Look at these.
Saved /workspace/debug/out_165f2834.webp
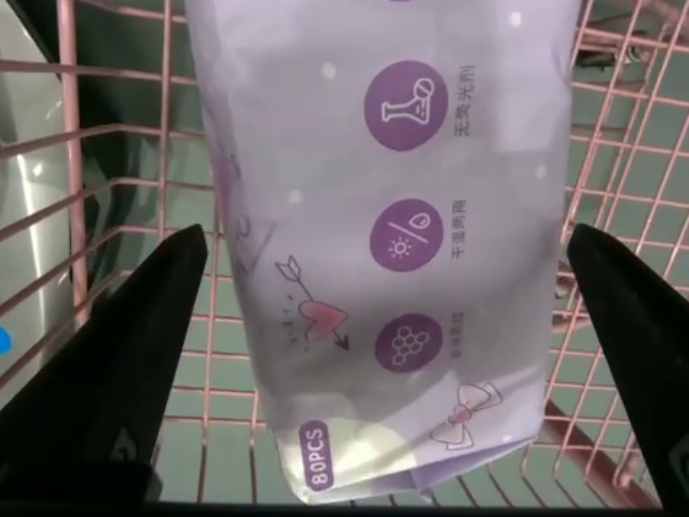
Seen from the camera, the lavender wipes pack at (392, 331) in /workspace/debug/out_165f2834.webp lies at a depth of 12.8 cm.
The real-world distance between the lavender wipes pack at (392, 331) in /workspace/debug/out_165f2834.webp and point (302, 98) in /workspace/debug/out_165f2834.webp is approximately 6.4 cm.
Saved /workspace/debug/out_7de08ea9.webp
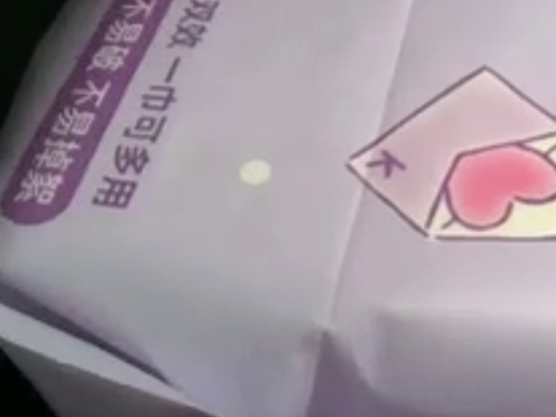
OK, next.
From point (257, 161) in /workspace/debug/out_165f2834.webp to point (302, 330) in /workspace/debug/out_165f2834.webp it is 4.5 cm.
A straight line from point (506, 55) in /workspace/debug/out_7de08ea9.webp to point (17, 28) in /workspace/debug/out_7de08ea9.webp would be 18.9 cm long.
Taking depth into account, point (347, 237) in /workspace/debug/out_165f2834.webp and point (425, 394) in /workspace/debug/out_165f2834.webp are 5.5 cm apart.
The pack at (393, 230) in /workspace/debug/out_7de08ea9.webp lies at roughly 8.4 cm from the camera.
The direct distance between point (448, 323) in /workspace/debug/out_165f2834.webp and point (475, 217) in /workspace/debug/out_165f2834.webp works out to 3.0 cm.
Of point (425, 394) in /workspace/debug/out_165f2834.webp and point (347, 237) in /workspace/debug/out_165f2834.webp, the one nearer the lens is point (347, 237) in /workspace/debug/out_165f2834.webp.
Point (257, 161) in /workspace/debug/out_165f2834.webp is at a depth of 10.8 cm.
